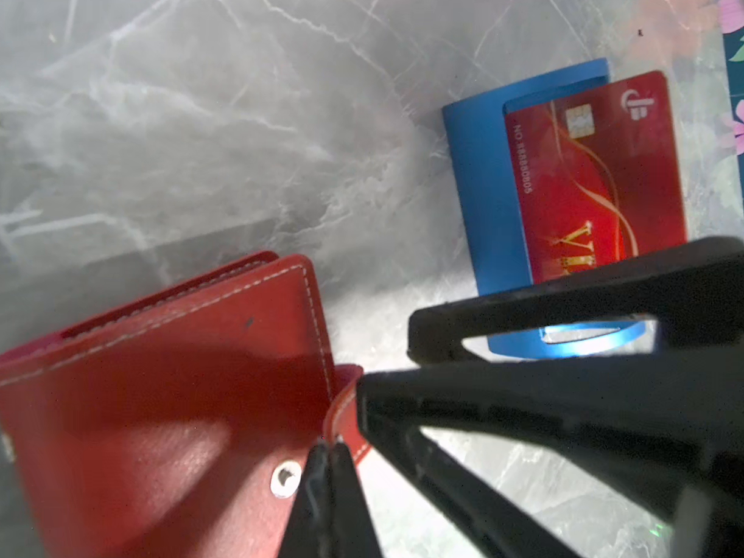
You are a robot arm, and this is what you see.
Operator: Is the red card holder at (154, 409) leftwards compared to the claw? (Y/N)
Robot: Y
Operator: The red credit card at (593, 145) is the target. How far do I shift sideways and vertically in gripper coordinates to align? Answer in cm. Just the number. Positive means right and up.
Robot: 9.6, 4.5
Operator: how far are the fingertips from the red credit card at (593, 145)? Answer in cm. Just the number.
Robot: 13.9
